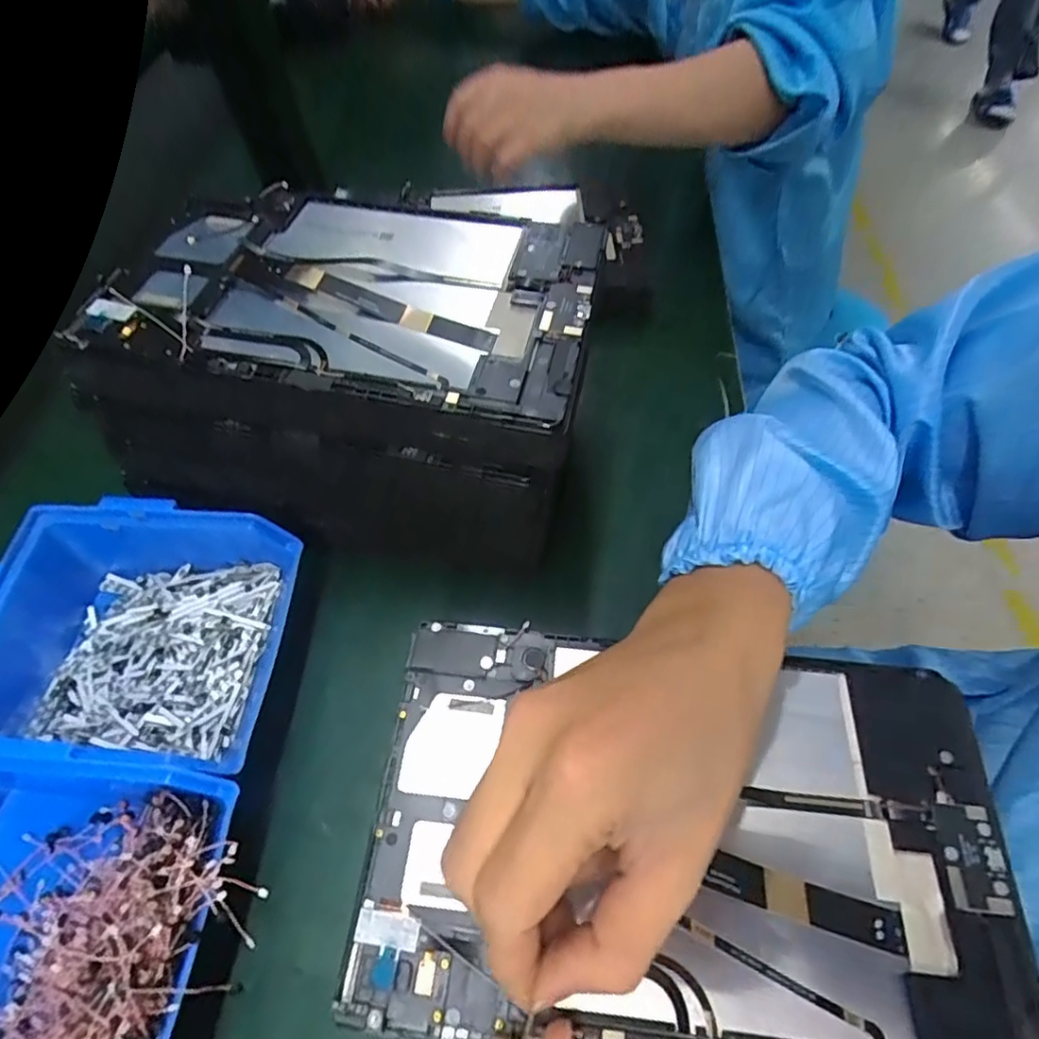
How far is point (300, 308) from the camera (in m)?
0.30
